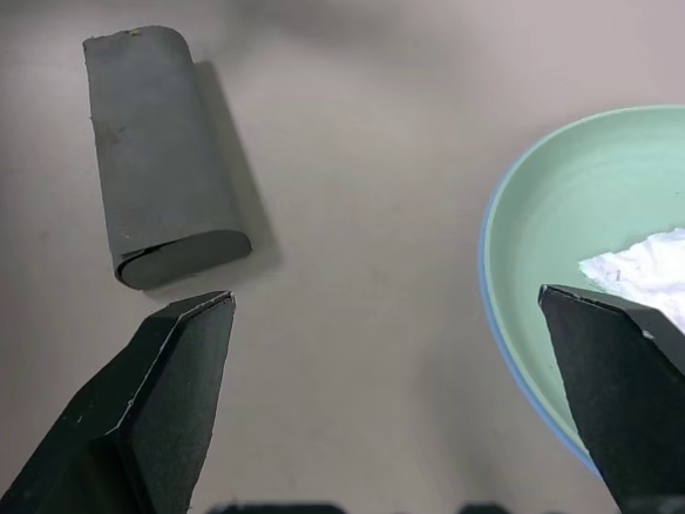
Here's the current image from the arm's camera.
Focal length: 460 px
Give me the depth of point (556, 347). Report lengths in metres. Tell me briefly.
Approximately 0.093 meters.
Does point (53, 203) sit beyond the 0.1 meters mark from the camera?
Yes.
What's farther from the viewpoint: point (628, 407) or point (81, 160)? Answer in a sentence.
Point (81, 160) is further.
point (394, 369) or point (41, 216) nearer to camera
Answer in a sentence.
Point (394, 369) is in front.
